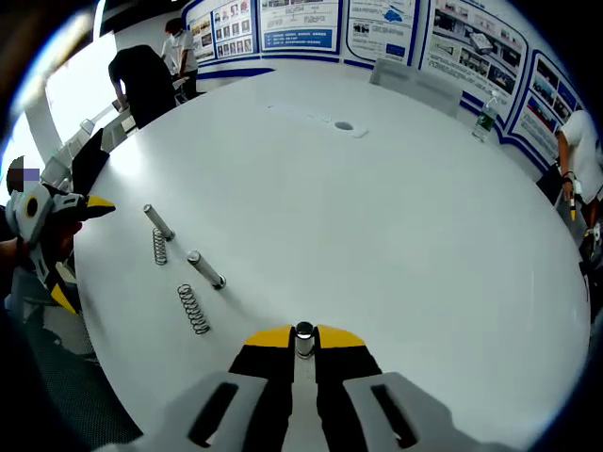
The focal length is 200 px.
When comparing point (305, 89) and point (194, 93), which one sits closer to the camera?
point (305, 89)

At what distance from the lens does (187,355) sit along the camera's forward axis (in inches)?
5.39

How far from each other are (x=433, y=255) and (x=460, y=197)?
0.518ft

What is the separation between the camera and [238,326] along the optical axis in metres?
0.159

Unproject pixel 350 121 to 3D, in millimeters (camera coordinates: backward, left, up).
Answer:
(-391, -101, 252)

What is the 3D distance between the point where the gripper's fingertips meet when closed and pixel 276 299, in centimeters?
5.8

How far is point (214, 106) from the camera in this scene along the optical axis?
18.86 inches

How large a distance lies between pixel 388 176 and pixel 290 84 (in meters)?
0.602

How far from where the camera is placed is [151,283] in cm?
17.5

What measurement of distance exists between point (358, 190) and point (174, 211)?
0.257 m

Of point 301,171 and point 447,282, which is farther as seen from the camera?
point 301,171

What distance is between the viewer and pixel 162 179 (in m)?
0.279

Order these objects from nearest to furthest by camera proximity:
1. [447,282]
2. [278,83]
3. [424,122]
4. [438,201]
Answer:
[447,282]
[438,201]
[424,122]
[278,83]

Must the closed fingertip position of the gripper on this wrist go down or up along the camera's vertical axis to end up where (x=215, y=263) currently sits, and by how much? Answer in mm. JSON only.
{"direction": "up", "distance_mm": 29}

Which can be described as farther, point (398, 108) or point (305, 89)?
point (305, 89)

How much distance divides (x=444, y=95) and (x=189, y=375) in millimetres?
1066

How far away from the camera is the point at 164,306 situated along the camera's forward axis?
162mm

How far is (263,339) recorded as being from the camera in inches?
3.33

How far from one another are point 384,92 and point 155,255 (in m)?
0.873

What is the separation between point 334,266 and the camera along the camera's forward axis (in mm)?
195

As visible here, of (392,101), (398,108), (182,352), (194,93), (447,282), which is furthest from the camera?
(194,93)

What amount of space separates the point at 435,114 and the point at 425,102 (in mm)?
140

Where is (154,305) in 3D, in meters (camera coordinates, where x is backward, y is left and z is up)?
(-0.161, 0.165, -0.080)

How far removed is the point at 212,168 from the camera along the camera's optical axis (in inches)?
11.28

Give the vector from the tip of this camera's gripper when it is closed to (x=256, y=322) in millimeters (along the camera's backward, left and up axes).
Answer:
(-37, 47, -19)

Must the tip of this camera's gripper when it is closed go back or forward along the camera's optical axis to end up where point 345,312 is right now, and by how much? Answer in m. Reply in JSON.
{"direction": "forward", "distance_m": 0.043}

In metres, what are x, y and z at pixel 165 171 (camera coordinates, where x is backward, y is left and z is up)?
(-0.292, 0.261, 0.113)
